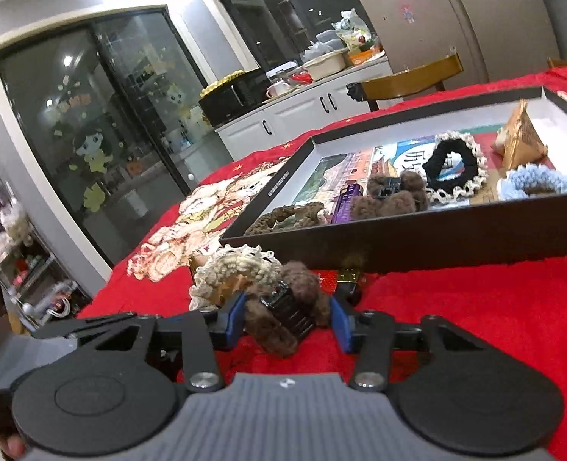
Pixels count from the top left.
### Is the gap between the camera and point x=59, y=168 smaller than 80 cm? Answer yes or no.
no

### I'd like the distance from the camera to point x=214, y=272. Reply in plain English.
I'd estimate 17.4 cm.

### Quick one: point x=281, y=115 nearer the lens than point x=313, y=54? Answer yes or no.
no

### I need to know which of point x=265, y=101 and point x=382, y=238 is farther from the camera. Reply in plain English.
Farther: point x=265, y=101

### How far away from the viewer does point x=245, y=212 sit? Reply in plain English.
I'd estimate 26.5 cm.

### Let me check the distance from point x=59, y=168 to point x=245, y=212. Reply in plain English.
Just about 151.4 cm.

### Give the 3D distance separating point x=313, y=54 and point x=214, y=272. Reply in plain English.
About 178.8 cm.

